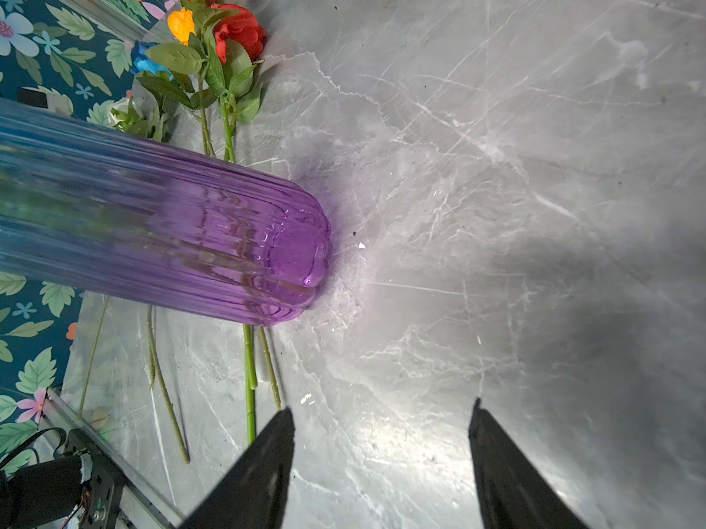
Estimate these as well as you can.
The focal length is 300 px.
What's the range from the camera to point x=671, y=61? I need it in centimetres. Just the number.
12.1
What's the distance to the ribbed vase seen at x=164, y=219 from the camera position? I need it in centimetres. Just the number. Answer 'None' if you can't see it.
16.8
